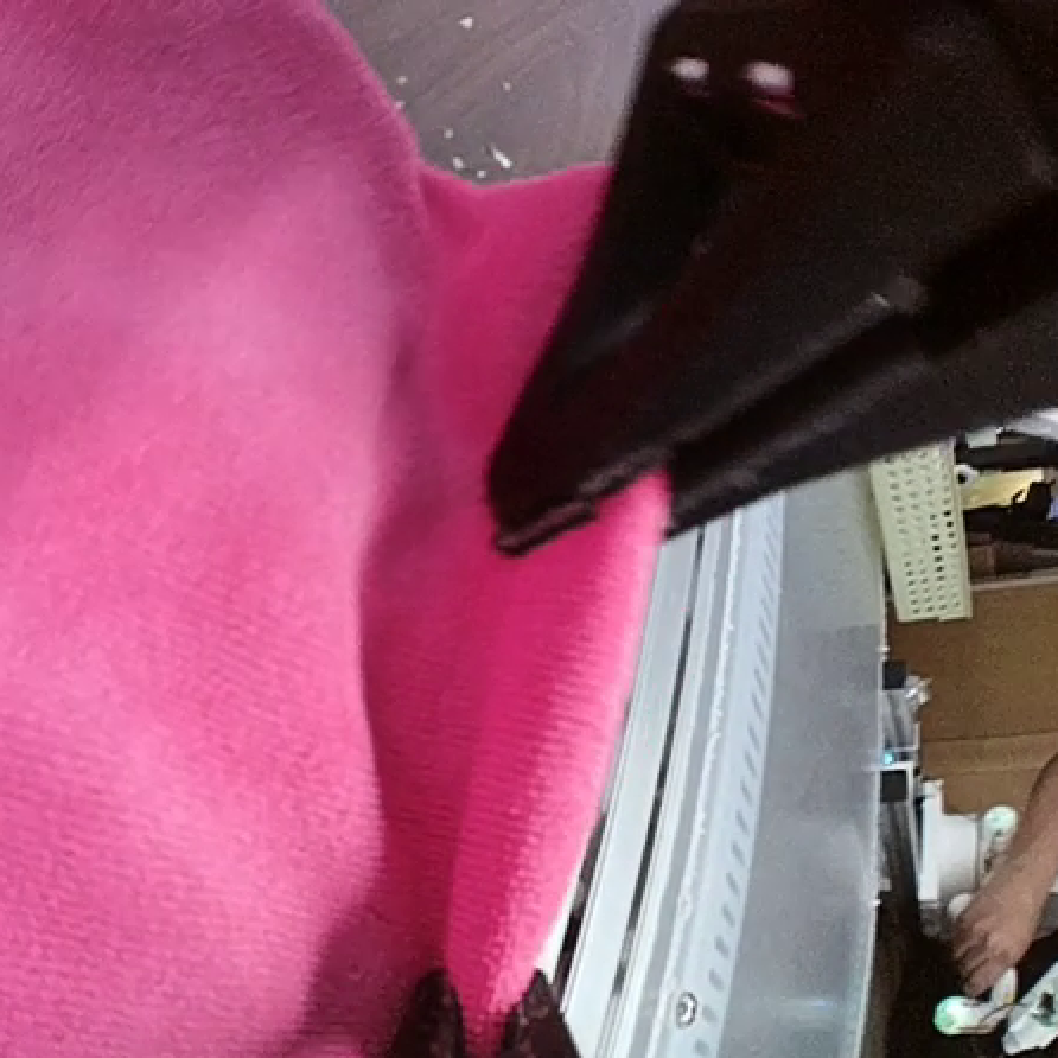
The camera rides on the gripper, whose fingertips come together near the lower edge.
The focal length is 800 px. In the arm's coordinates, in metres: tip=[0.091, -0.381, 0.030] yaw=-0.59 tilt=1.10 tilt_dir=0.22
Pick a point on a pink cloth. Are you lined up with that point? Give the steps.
Pink cloth: at (145, 724)
Spot straight below the gripper: (419, 995)
Offset right in the picture: about -0.045 m
Offset up in the picture: about 0.033 m
Picture right, in the arm's axes = (cos(yaw), sin(yaw)) = (cos(-0.59), sin(-0.59)) = (0.831, -0.556)
Picture up, in the arm's axes = (-sin(yaw), cos(yaw)) = (0.556, 0.831)
Move = offset right * picture right + offset up * picture up = -0.045 * (0.831, -0.556) + 0.033 * (0.556, 0.831) = (-0.019, 0.052) m
Target = tip + move = (0.091, -0.381) + (-0.019, 0.052) = (0.072, -0.329) m
Length of the move = sqrt((-0.019)^2 + 0.052^2) = 0.055 m
Lined up (within 0.02 m)? 0.055 >= 0.02, so no
